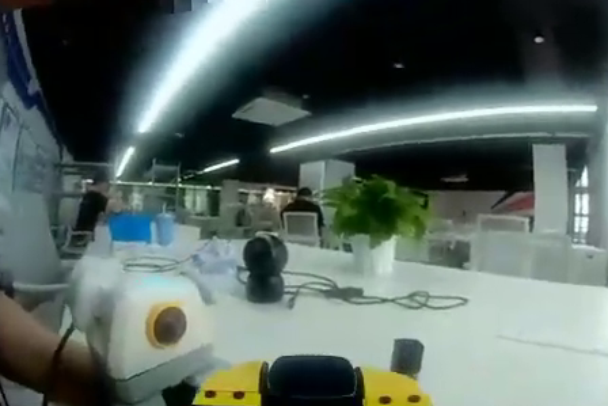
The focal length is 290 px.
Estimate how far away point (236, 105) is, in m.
4.077
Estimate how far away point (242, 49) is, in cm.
270.6
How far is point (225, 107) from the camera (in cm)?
415.0
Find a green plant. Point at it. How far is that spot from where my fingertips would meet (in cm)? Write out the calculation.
Where the fingertips would meet: pixel (347, 350), depth ~ 12.8 cm
Green plant: pixel (373, 207), depth ~ 86.7 cm
Ahead = object depth - fingertip depth = 86.7 - 12.8 = 73.9 cm
Right of the fingertips ~ 14.1 cm
Down from the fingertips ~ -13.3 cm
Total distance = sqrt(ahead**2 + right**2 + down**2) = sqrt(73.9**2 + 14.1**2 + (-13.3)**2) = 76.4 cm
